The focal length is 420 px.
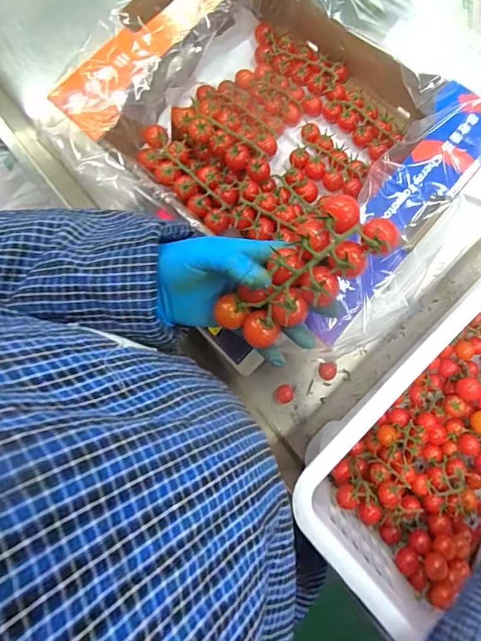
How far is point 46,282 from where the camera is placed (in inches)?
13.25

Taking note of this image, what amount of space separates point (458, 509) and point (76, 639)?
1.453ft

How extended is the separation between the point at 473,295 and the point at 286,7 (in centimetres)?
40.6

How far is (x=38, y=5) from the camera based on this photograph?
88.0cm

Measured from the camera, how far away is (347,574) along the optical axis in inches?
16.01

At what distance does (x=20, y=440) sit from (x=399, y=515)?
449 millimetres

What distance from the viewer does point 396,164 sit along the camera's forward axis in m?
0.375

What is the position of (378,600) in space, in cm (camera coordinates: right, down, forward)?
(12.9, 24.3, 39.9)

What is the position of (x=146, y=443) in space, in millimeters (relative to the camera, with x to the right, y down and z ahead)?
(-42, 58, 239)

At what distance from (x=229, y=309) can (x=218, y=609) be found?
0.571 feet

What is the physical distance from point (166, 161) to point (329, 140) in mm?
188

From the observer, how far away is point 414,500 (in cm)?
51.1

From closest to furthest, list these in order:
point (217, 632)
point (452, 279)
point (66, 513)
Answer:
1. point (66, 513)
2. point (217, 632)
3. point (452, 279)

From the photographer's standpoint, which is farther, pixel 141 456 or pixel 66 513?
pixel 141 456

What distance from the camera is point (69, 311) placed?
1.094 feet

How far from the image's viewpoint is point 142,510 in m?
0.223

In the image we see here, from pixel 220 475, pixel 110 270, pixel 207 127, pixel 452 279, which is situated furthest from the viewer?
pixel 452 279

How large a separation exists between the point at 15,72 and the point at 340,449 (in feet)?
2.711

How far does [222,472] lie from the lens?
10.49 inches

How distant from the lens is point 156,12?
44.3 cm

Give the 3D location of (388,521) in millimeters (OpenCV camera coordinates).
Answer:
(185, 234, 520)

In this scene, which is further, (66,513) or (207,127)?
(207,127)

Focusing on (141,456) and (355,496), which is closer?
(141,456)
